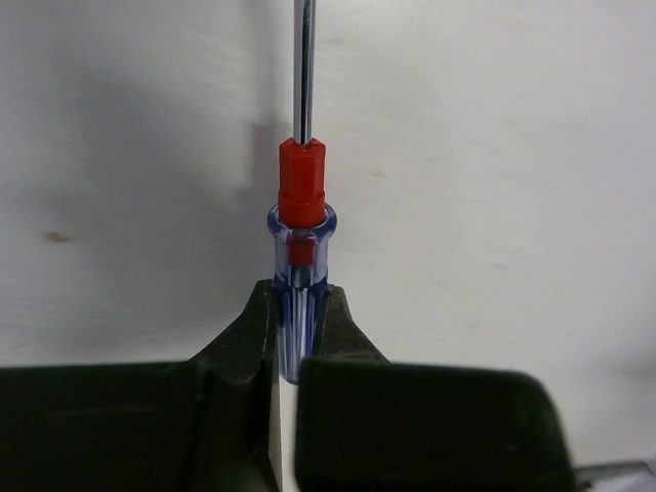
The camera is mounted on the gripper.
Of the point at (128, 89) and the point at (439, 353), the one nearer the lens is the point at (128, 89).
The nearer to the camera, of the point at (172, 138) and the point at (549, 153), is the point at (172, 138).
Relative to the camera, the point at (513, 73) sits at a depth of 13 cm.
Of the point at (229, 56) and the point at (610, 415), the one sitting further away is the point at (610, 415).
